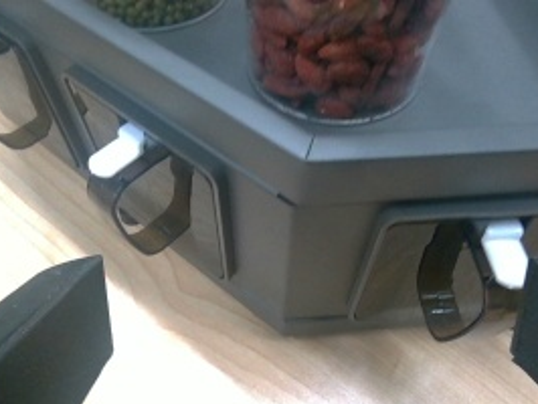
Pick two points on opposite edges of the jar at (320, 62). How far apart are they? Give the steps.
Actual size ≈ 5.6 cm
Edges: (251, 62), (423, 62)
Size in pixels = 423 − 251 = 172 px
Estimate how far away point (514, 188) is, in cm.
13.2
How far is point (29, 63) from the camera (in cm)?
18.7
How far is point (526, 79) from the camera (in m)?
0.164
